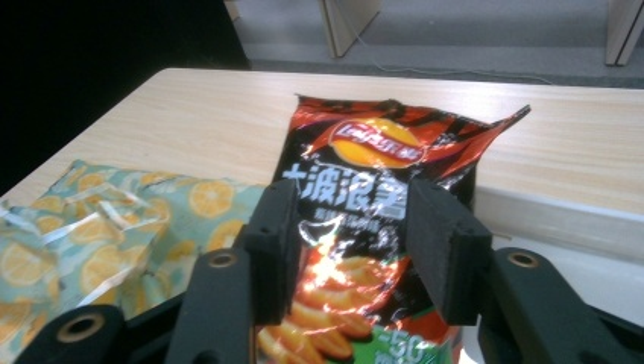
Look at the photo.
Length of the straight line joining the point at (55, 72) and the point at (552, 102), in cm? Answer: ~127.4 centimetres
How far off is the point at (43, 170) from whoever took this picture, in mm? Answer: ~476 millimetres
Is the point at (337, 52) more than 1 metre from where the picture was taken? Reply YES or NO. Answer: YES
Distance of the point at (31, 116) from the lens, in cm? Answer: ~96.1 centimetres
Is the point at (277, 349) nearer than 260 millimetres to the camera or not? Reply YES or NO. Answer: YES
